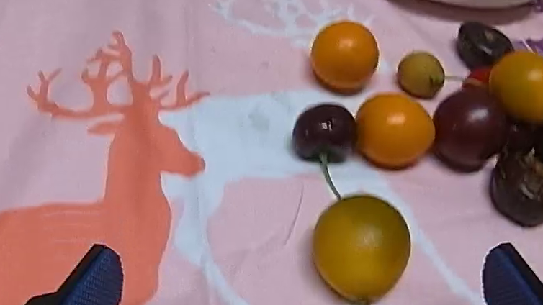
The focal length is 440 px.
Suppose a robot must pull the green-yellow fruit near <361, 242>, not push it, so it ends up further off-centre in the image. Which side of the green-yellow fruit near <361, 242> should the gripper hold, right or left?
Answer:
Right
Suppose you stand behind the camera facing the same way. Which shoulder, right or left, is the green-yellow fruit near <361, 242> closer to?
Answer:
Right
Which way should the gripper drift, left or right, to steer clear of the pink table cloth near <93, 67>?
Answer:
Right
